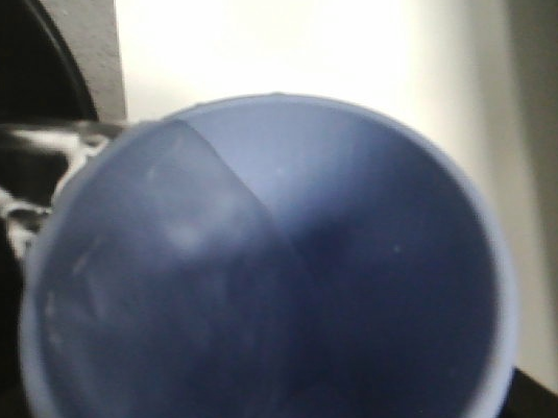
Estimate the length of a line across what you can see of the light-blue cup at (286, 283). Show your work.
Real size ≈ 7.1 cm
Edge pixels: (25, 283), (512, 283)
Size in the image = 512 − 25 = 487 px
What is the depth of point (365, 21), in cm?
32.3
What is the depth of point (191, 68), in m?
0.38
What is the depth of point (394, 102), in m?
0.32
